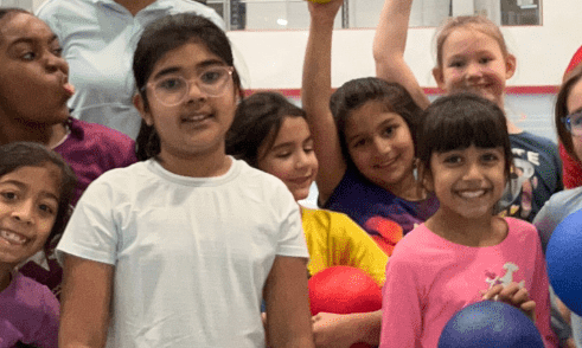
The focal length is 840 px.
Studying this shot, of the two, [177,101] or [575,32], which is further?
[575,32]

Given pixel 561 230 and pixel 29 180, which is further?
pixel 29 180

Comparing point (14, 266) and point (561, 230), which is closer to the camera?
point (561, 230)

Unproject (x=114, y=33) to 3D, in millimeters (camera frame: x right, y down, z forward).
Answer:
(-616, -493, 2985)

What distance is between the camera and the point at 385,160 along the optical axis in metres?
2.46

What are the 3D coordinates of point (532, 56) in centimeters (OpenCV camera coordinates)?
(474, -231, 1615)

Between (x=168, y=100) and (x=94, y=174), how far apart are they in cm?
56

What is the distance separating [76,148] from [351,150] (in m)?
0.79

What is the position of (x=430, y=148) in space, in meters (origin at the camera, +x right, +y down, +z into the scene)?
(0.34, -0.06, 2.04)

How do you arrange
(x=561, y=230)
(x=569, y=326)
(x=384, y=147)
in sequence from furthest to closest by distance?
(x=384, y=147) → (x=569, y=326) → (x=561, y=230)

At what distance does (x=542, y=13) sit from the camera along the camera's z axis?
52.4ft

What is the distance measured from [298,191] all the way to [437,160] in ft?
1.65

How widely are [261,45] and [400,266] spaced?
15163 millimetres

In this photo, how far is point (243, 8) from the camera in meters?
17.3

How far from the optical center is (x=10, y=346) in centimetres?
212

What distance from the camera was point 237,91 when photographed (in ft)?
6.73

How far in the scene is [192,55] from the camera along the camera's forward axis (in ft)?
6.35

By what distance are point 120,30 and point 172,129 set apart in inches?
47.1

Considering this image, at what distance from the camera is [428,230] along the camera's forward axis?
2.02 m

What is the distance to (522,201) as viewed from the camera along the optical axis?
2370 mm

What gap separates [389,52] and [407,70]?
0.09 m

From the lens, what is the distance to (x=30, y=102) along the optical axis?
2.37 m

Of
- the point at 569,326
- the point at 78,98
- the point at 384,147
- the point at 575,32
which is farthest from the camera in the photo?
the point at 575,32
